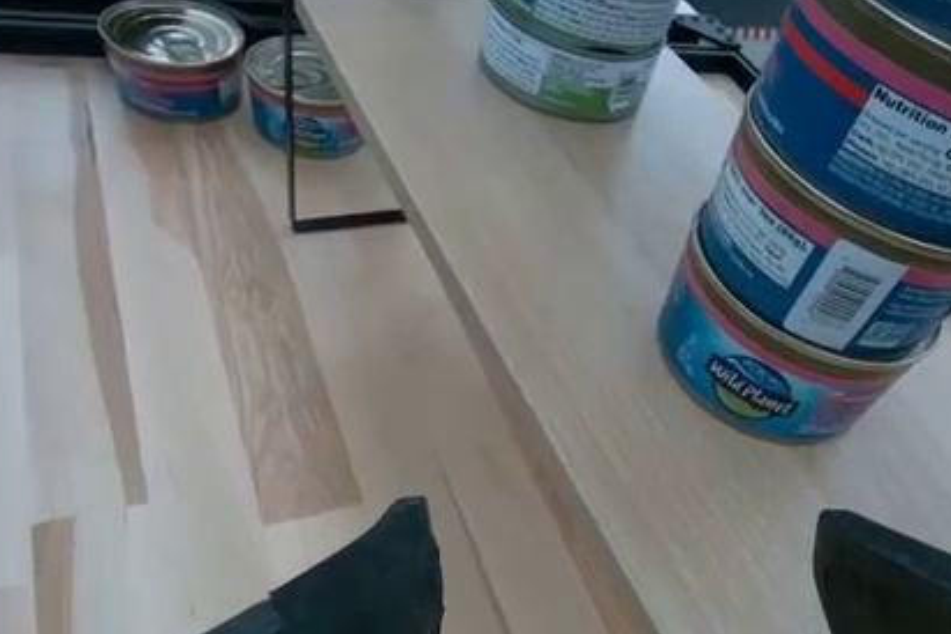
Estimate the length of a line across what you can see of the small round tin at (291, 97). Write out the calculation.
Real size ~ 8.8 cm
Edge pixels: (264, 43), (322, 159)
Apparent size = sqrt((322 - 264)**2 + (159 - 43)**2) = 130 px
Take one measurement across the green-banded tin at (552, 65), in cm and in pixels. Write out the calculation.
Real size ~ 7.7 cm
Edge pixels: (482, 46), (645, 90)
Apparent size = sqrt((645 - 482)**2 + (90 - 46)**2) = 169 px
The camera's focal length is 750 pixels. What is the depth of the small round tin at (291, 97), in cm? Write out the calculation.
Depth = focal length * real size / apparent size = 750 * 8.8 / 130 = 50.8 cm
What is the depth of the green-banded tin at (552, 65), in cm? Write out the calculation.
Depth = focal length * real size / apparent size = 750 * 7.7 / 169 = 34.2 cm
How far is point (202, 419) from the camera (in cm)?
36.1
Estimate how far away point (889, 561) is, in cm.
8.6
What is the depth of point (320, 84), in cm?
48.6
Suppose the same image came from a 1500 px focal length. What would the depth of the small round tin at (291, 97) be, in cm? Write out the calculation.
Depth = focal length * real size / apparent size = 1500 * 8.8 / 130 = 101.5 cm
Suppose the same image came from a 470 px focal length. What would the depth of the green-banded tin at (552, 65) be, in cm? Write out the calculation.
Depth = focal length * real size / apparent size = 470 * 7.7 / 169 = 21.4 cm
